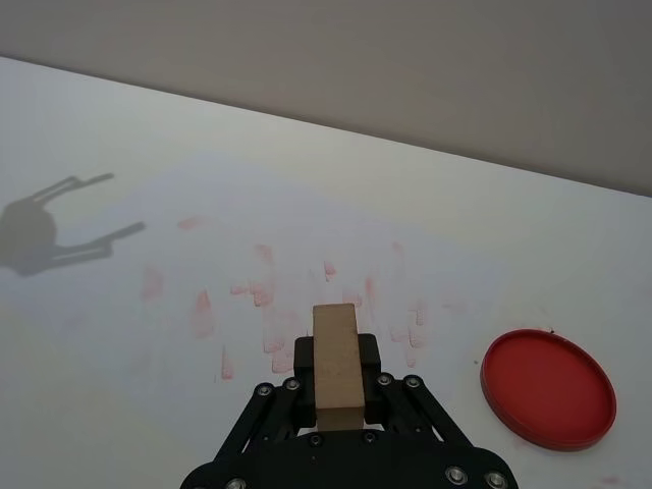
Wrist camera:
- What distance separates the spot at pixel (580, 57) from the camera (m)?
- about 0.300 m
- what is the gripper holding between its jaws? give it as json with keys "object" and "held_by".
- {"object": "wooden block", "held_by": "black gripper"}
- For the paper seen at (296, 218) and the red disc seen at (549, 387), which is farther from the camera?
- the paper
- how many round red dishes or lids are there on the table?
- there is just one.
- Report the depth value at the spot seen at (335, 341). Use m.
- about 0.153 m
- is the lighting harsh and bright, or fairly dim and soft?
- the lighting is fairly dim and soft, with a gripper-like shadow falling on the left.
